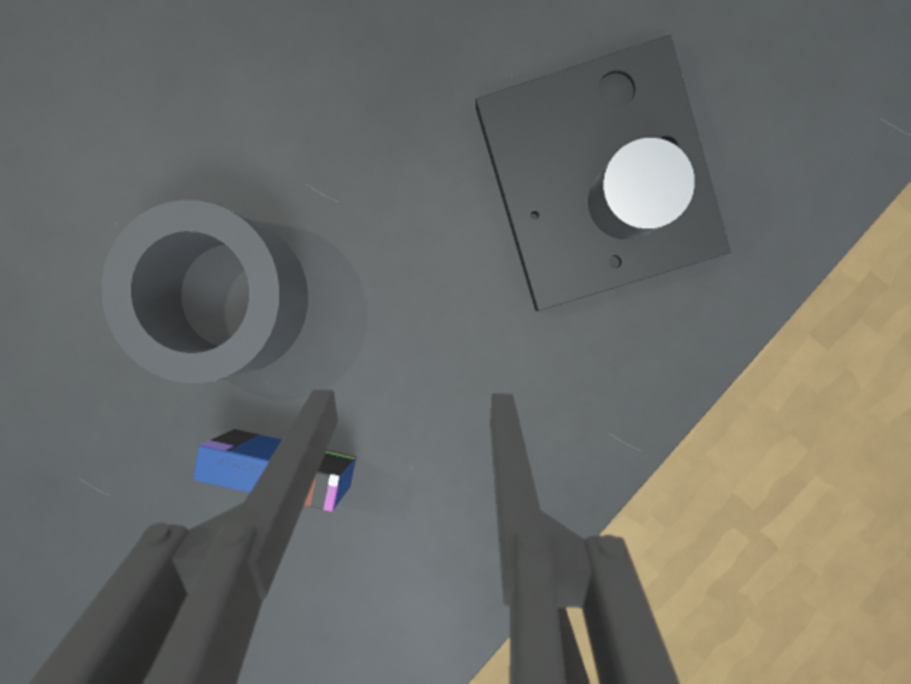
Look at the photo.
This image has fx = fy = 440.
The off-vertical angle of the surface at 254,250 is 90°.
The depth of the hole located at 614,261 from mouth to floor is 0.005m.
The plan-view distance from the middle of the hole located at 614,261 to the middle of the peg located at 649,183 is 0.041m.
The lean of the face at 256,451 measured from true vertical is 1°.
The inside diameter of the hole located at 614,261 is 0.009m.
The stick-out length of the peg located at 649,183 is 0.037m.
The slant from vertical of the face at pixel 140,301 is 1°.
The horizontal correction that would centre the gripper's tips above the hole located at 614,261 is 0.131m.
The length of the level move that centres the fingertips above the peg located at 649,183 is 0.161m.
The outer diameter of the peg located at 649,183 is 0.052m.
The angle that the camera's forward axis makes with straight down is 4°.
